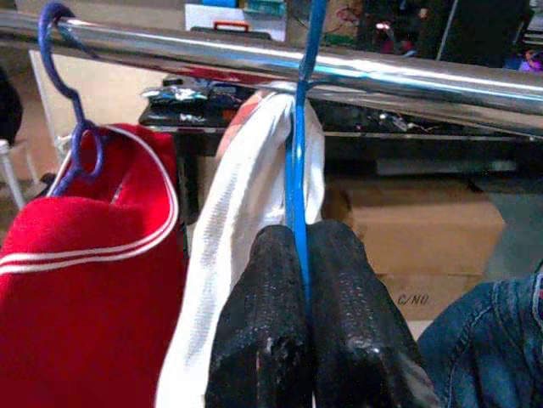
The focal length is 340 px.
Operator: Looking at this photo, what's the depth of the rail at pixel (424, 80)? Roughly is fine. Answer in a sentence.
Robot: From the lens, the rail at pixel (424, 80) is about 14 centimetres away.
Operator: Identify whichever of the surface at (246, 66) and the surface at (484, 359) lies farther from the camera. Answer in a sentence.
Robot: When the surface at (246, 66) and the surface at (484, 359) are compared by camera distance, the farther is the surface at (484, 359).
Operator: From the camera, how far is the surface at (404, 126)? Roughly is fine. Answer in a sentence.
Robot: The estimated depth of the surface at (404, 126) from the camera is 83 centimetres.
